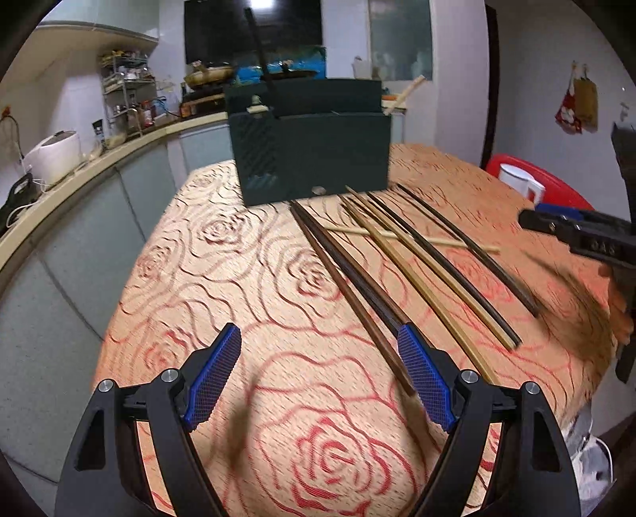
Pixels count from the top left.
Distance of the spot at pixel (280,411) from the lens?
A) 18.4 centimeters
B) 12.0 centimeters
B
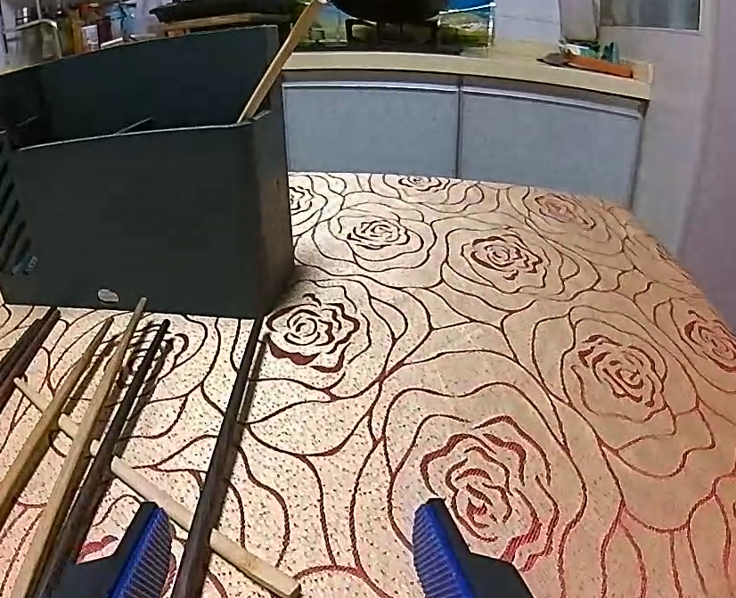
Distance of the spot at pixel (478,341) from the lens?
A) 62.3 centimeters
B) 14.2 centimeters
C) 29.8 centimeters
C
